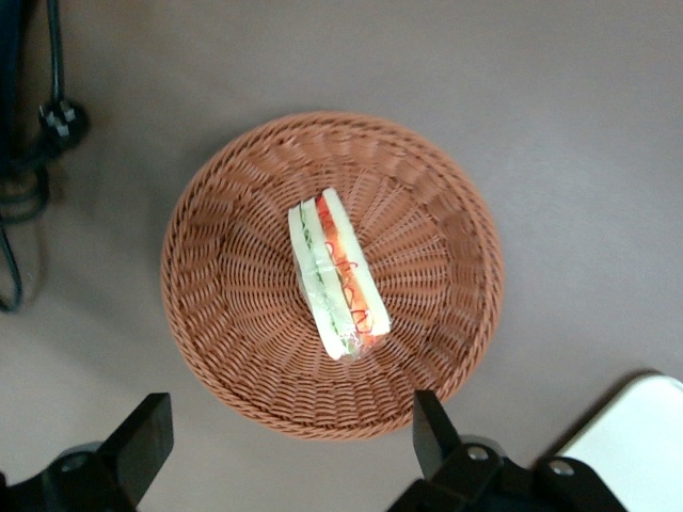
Operator: Where in the image do you see any tray, and how far from the camera (in centimetres)?
Robot: column 640, row 437, 42.7 centimeters
Operator: Say the depth of the spot at column 478, row 169. Give it in centimetres.
Robot: ~37.5 centimeters
Operator: Point to the sandwich, then give the depth in centimetres.
Robot: column 338, row 280, 31.2 centimeters
Operator: What's the depth of the spot at column 352, row 192 in this frame, in centimetres?
Robot: ~37.2 centimeters
